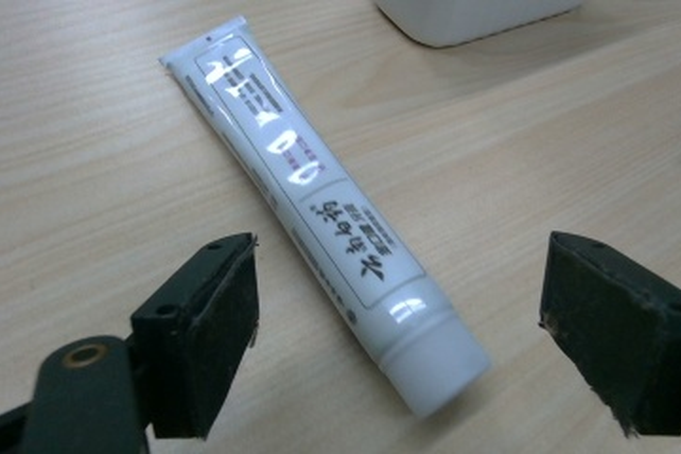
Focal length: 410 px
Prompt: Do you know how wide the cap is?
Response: 0.7 in.

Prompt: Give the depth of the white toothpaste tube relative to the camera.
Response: 4.5 in.

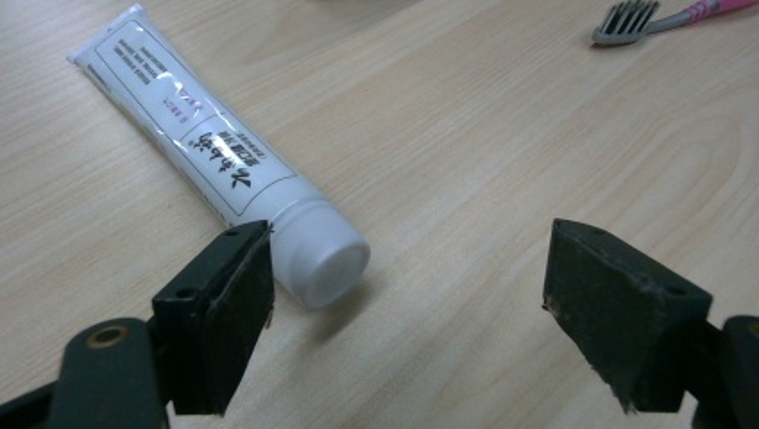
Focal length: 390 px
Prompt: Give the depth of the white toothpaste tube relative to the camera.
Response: 4.7 in.

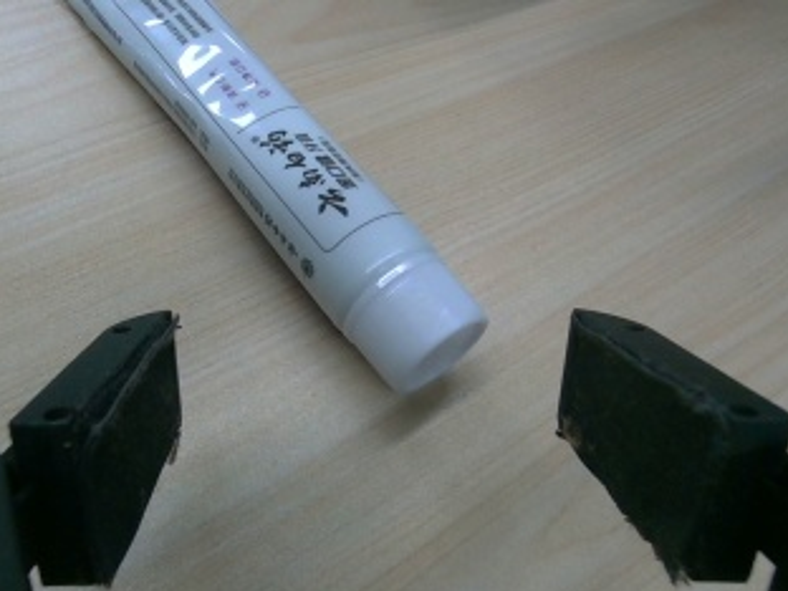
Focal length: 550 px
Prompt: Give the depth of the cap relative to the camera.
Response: 4.6 in.

